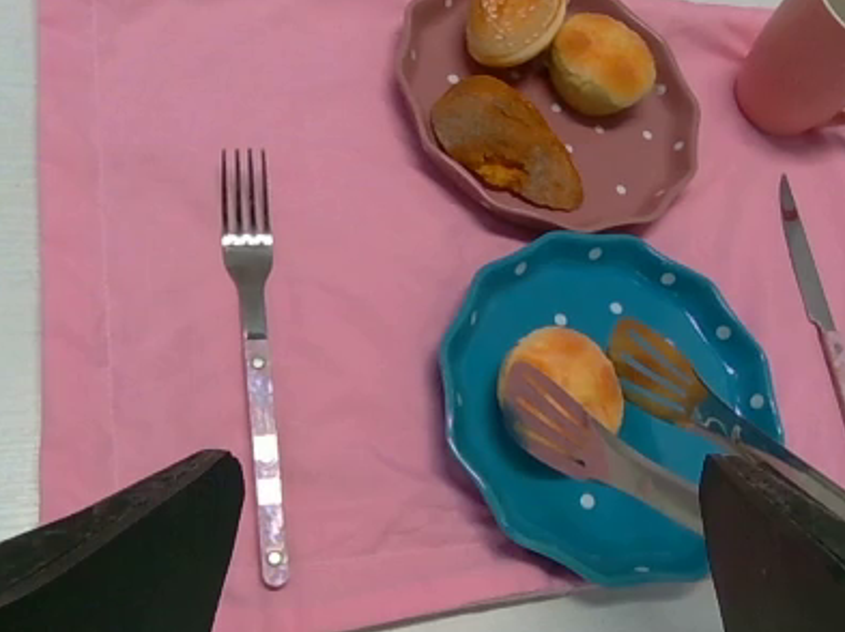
Sliding the camera sideways to get the pink mug out of the shot quickest, which way should it move, right or left? Answer: Left
Is a rightward move in the image the correct choice for getting from the round golden roll to the pink mug? Answer: Yes
After flipping this image so left swaps with right, is the blue dotted plate at (568, 282) on the left or right? Answer: Left
Suppose a robot drags the round golden roll a little to the left. Relative to the image, is that away from the centre or toward the centre? Answer: Toward the centre
